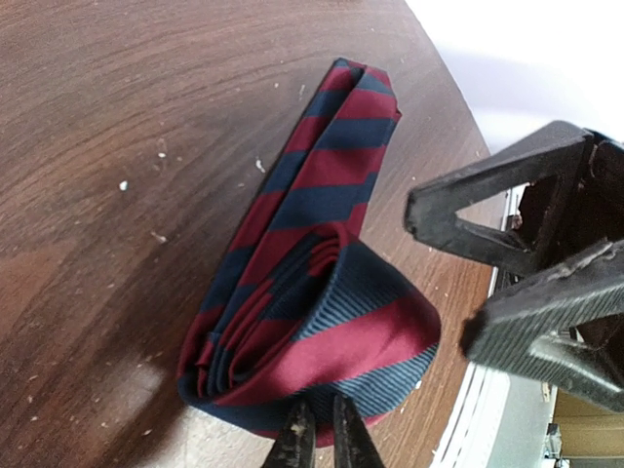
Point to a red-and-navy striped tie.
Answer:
(322, 322)

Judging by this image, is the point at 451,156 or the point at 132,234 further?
the point at 451,156

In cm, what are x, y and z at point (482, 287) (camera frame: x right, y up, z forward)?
(17.3, -4.7, 32.2)

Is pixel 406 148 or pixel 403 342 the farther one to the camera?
pixel 406 148

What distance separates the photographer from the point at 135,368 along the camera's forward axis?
100 millimetres

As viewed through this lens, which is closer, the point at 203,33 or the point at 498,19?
the point at 203,33

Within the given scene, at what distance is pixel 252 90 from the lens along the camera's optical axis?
0.159 metres

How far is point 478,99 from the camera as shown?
432mm

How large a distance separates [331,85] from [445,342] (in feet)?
0.700

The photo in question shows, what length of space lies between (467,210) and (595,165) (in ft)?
0.787

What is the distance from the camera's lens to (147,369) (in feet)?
0.337

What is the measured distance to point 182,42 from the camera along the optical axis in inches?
5.24

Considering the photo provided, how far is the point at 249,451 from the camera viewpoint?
121mm

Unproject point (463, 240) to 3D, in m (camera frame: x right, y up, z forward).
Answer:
(0.049, 0.001, 0.105)

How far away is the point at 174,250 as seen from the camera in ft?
0.391

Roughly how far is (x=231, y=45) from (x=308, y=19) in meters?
0.087

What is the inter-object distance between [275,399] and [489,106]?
511mm

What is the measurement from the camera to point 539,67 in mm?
355
